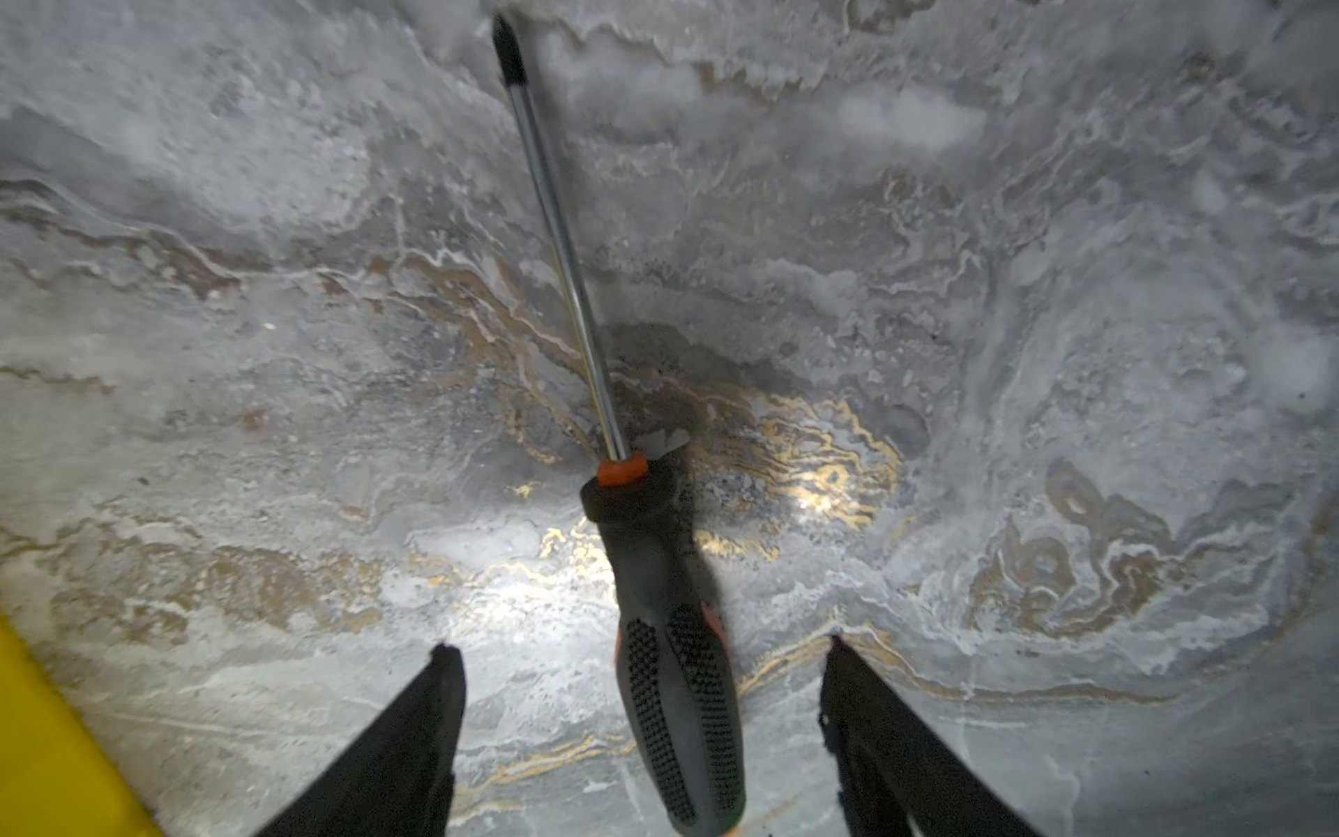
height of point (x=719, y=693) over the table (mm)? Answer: 24
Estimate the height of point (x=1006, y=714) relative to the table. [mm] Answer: 0
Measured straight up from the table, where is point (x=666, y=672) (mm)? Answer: 26
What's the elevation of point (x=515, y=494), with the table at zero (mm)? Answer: 0
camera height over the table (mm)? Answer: 125
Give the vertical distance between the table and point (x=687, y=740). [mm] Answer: 28
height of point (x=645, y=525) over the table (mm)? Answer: 20
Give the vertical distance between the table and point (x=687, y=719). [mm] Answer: 28
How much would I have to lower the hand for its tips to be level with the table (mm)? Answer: 44
